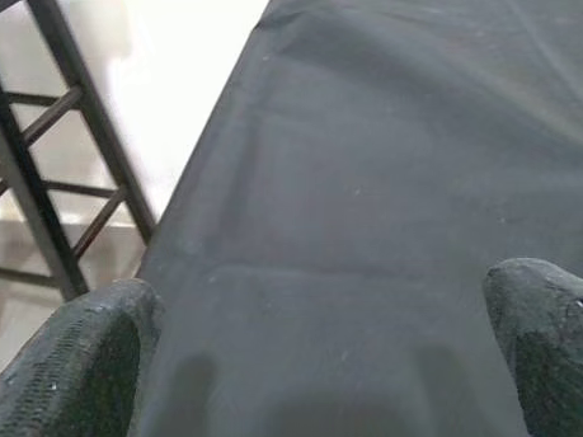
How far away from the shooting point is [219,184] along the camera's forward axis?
22.6cm

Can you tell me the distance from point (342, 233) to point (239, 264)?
0.144ft

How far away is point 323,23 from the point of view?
0.344 metres

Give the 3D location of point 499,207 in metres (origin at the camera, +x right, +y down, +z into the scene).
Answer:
(0.086, -0.004, 0.214)

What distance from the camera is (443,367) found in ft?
0.535

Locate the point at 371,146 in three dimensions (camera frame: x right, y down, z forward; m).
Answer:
(0.039, -0.034, 0.248)

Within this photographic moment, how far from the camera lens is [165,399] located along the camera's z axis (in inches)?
6.16

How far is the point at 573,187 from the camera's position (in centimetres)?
21.9

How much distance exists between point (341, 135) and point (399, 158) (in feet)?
0.106

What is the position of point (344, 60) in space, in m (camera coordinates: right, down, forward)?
(0.032, -0.094, 0.309)

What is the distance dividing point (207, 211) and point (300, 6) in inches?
8.38

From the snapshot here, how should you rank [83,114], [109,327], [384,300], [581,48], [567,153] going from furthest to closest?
[83,114] > [581,48] > [567,153] > [384,300] > [109,327]

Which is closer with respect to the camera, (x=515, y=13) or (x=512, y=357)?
(x=512, y=357)

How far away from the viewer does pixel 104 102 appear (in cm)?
90.9

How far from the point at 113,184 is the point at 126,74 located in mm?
221

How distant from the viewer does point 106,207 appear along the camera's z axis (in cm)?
92.8

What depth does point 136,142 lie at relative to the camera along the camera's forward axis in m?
0.966

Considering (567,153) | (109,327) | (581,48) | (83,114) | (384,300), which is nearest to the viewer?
(109,327)

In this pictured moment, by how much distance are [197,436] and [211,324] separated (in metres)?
0.038

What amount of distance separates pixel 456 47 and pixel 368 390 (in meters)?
0.240

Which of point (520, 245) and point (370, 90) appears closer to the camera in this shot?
point (520, 245)

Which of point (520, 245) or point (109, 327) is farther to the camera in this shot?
point (520, 245)

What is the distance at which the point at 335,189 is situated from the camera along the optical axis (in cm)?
22.8
